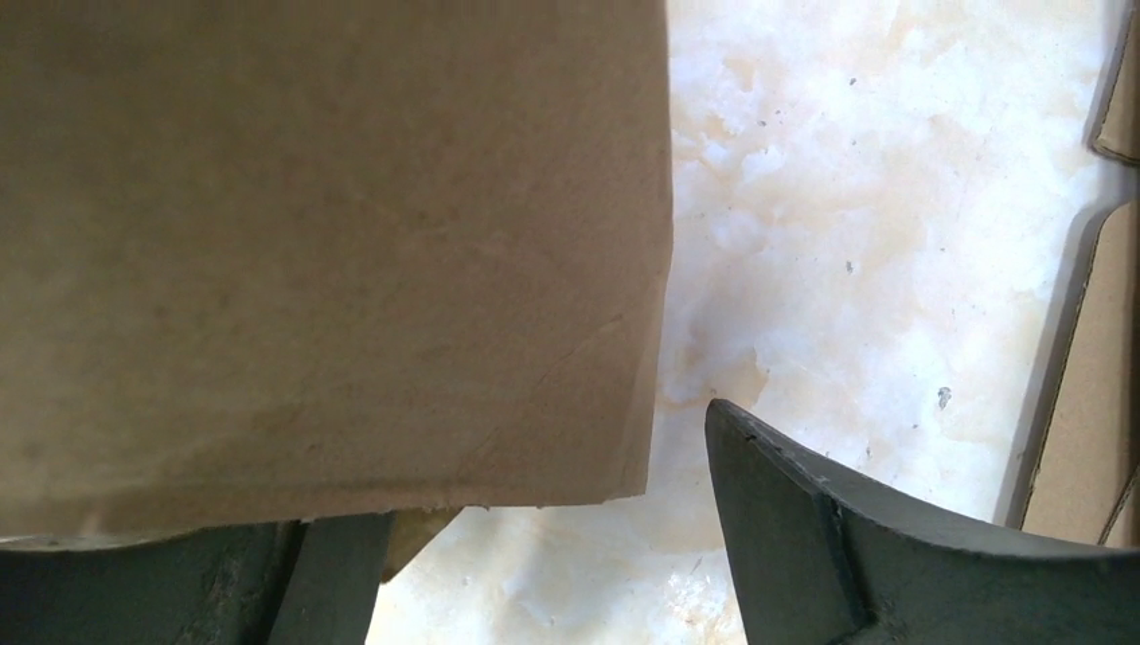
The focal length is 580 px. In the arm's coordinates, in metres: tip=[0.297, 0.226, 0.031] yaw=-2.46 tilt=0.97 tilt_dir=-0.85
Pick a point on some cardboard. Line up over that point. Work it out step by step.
Cardboard: at (1082, 500)
Going straight down, the gripper lands at: (560, 404)
Offset right in the picture ~ 0.138 m
Offset up in the picture ~ -0.025 m
Picture right, in the arm's axes = (cos(yaw), sin(yaw)) = (cos(-2.46), sin(-2.46)) = (-0.777, -0.630)
Picture up, in the arm's axes = (-sin(yaw), cos(yaw)) = (0.630, -0.777)
Move = offset right * picture right + offset up * picture up = 0.138 * (-0.777, -0.630) + (-0.025) * (0.630, -0.777) = (-0.123, -0.068) m
Target = tip + move = (0.297, 0.226) + (-0.123, -0.068) = (0.174, 0.158) m
Length of the move = sqrt((-0.123)**2 + (-0.068)**2) = 0.141 m
Lined up before moving (within 0.02 m)? 0.141 >= 0.02, so no
